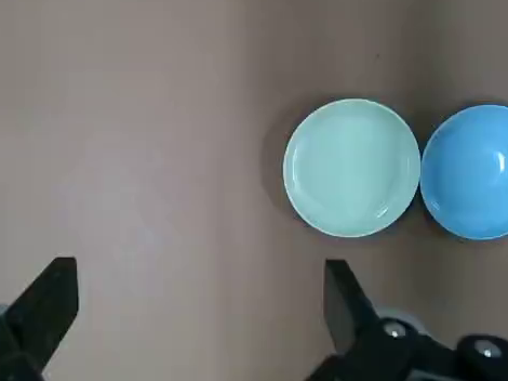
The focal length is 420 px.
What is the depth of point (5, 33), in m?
0.596
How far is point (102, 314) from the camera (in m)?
0.626
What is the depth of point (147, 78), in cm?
60.7
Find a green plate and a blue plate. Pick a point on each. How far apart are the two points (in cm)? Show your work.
Green plate: at (351, 158), depth ~ 61.6 cm
Blue plate: at (486, 158), depth ~ 62.2 cm
Gap across the image ~ 20.5 cm
Depth gap = 62.2 - 61.6 = 0.6 cm
Straight-line distance = sqrt(gap across the image**2 + depth gap**2) = sqrt(20.5**2 + 0.6**2) = 20.5 cm
